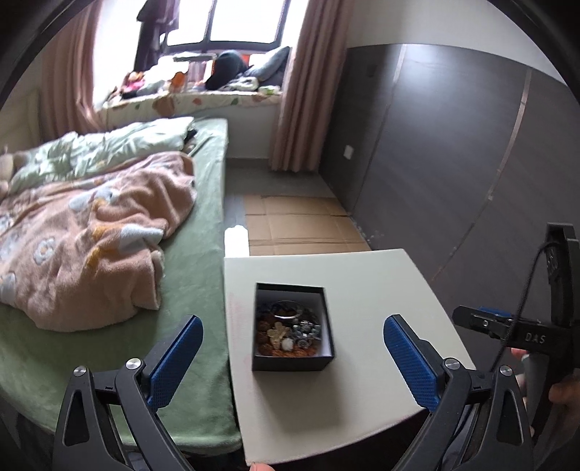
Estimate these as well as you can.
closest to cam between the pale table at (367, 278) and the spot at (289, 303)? spot at (289, 303)
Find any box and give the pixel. (291, 325)
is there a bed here Yes.
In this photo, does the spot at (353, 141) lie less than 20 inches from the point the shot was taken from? No.
